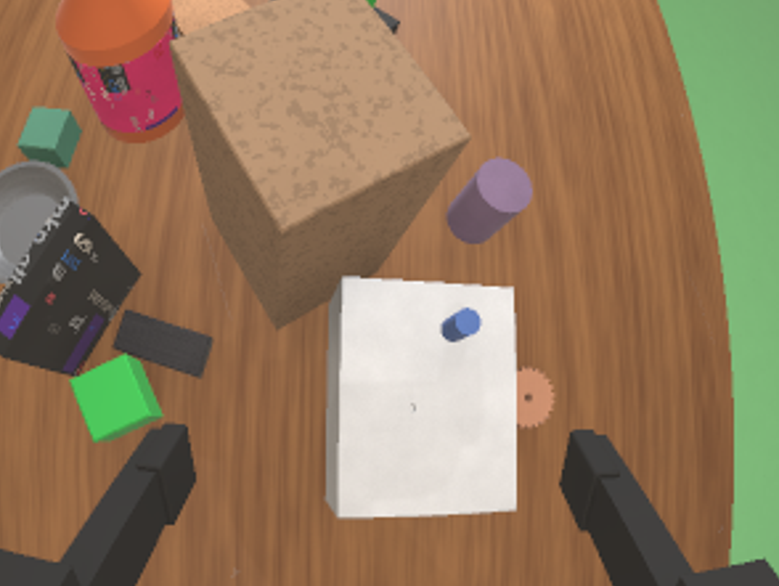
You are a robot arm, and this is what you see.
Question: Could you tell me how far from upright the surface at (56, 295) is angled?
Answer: 1 deg

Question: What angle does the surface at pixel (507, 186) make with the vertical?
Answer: 90 deg

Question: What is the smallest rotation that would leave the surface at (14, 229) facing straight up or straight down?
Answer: 1 deg

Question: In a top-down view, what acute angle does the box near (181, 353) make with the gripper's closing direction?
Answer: 15 deg

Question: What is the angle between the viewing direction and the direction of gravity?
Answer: 18 deg

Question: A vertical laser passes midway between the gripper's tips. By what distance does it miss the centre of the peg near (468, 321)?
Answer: 85 mm

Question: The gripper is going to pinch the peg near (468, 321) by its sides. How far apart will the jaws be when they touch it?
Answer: 13 mm

